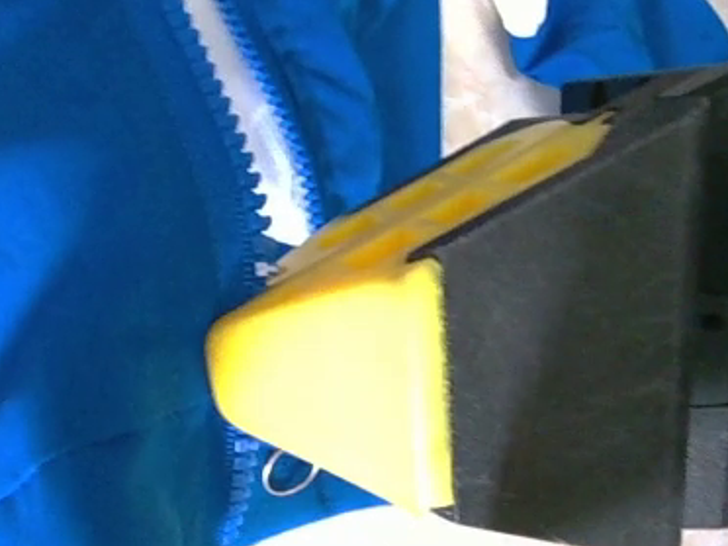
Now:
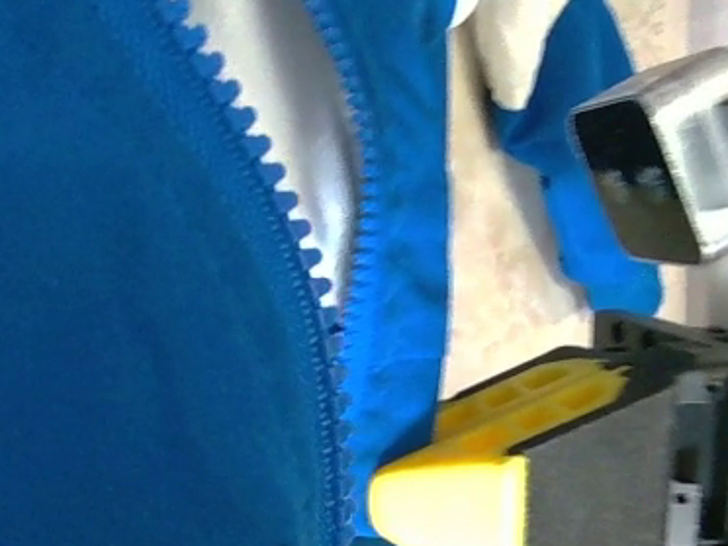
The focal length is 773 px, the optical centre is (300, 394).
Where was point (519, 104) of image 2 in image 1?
[533, 30]
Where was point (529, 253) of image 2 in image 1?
hidden
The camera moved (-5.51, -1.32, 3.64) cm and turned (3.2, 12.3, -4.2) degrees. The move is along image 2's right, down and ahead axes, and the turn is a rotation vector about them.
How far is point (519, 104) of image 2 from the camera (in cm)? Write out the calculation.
Same point in image 1: (533, 30)
Lens distortion: small
Without the rotation = (533, 30) rotated by (-3.2, -12.3, 4.2) degrees = (380, 106)
Parallax in x = 380 − 519 = -139 px
Pixels from centre = 380 − 300 = 80 px
Depth = (focal length × move right − pixels from centre × move ahead) ÷ parallax = (773 × (-5.51) − 80 × 3.64) ÷ (-139) = (-4259.23 − 291.2) ÷ (-139) = -4550.43 ÷ (-139) = 32.7 cm
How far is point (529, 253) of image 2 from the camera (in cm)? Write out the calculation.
Same point in image 1: hidden, so can't triangulate
Estimated depth ≈ 37.5 cm
